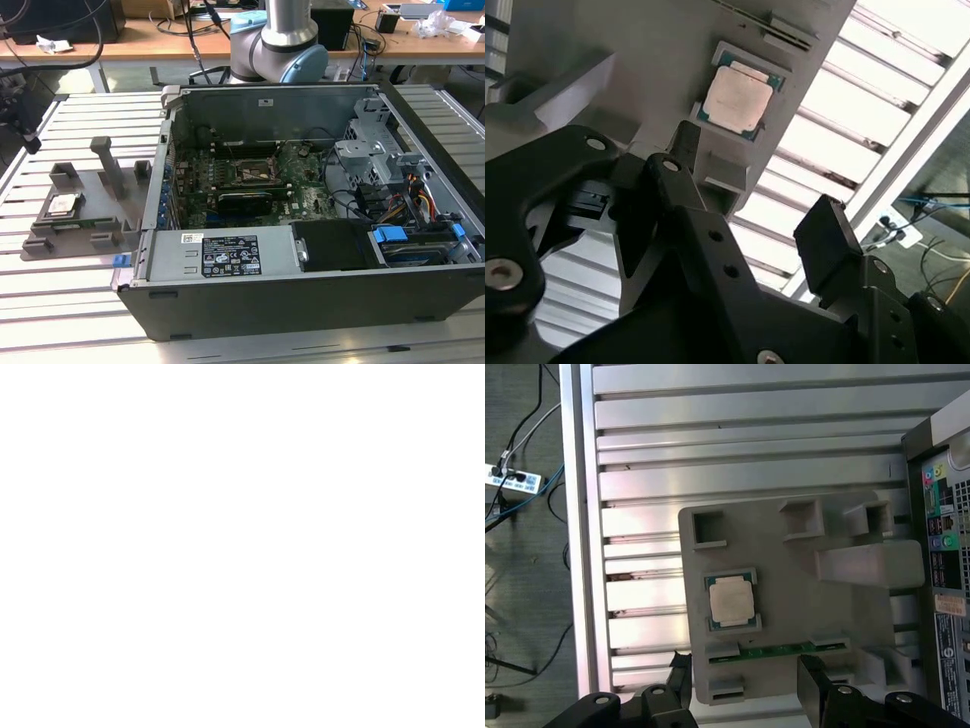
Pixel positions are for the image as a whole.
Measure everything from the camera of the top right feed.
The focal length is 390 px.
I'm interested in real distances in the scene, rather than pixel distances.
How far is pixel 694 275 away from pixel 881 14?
0.869ft

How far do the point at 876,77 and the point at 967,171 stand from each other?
1158 mm

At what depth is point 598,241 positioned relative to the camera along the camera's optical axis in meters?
0.389

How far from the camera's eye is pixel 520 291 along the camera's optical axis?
0.061 meters

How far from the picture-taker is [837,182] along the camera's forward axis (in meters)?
0.344

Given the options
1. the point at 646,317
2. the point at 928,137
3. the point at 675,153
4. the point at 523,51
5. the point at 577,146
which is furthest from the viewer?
the point at 928,137

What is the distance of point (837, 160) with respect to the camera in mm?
332

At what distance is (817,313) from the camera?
0.093 meters

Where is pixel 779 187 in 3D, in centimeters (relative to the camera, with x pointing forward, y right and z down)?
(34.9, 4.7, 0.5)

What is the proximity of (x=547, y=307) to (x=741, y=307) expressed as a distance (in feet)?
1.450

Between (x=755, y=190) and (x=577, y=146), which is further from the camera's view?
(x=755, y=190)

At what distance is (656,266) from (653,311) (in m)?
0.024

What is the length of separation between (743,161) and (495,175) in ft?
0.840

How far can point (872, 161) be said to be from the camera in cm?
33.0

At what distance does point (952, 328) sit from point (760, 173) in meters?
0.240

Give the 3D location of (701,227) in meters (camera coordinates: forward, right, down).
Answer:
(0.090, -0.006, 0.010)

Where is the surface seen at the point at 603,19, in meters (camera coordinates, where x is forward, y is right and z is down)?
(0.280, -0.088, -0.115)

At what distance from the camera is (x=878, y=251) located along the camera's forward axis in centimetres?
142.4

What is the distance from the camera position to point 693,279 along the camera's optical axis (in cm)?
8.0

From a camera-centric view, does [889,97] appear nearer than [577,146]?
No

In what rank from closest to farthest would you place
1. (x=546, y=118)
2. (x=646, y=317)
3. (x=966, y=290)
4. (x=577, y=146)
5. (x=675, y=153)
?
(x=646, y=317) < (x=577, y=146) < (x=675, y=153) < (x=546, y=118) < (x=966, y=290)

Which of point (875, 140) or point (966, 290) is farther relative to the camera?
point (966, 290)

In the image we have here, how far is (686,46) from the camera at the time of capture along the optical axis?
0.285 meters
